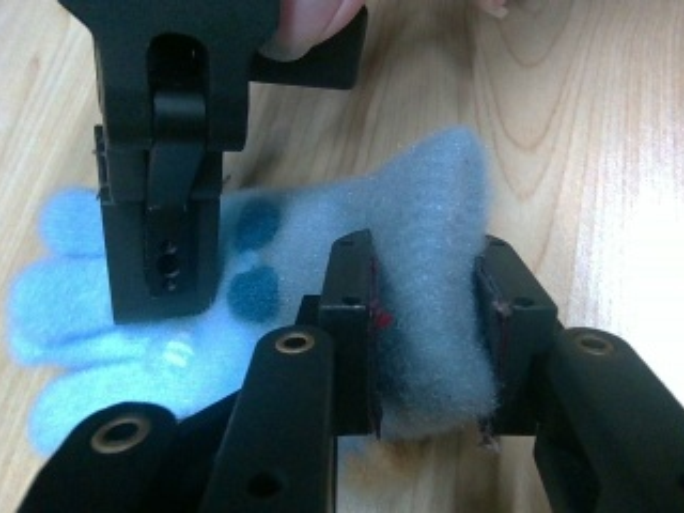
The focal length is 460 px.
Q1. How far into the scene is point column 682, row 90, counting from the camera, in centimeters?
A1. 11.7 cm.

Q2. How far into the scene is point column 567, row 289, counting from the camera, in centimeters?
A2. 10.7 cm.

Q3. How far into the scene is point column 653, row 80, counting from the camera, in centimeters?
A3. 12.0 cm.

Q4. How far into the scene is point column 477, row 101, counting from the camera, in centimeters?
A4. 13.6 cm.

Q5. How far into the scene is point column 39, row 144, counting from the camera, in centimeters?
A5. 19.9 cm.

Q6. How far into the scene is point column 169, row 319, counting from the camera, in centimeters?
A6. 11.9 cm.

